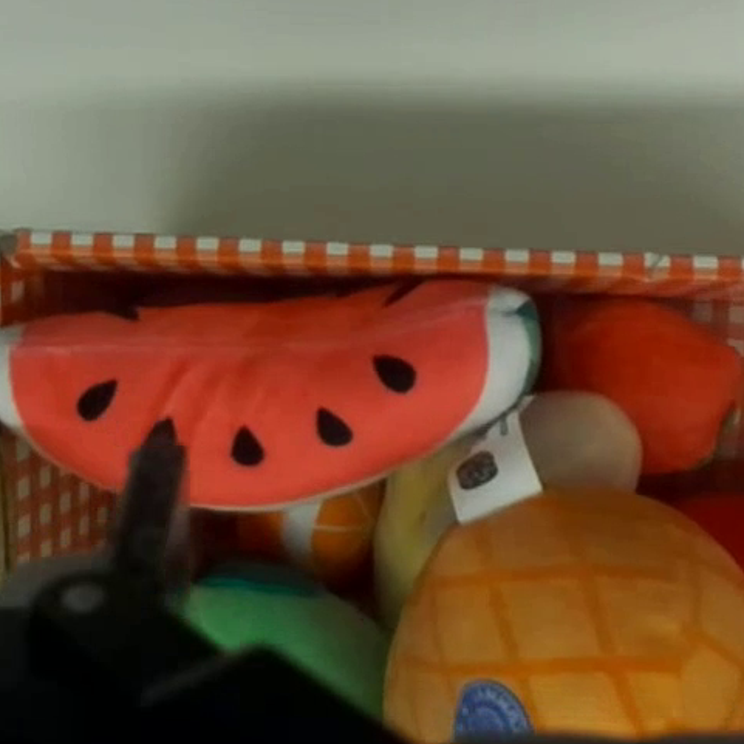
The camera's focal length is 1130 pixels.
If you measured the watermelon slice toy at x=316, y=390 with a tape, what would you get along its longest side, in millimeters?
128 mm
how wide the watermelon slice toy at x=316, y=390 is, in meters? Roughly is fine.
0.05 m
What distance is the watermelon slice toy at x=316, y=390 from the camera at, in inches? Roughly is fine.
11 in
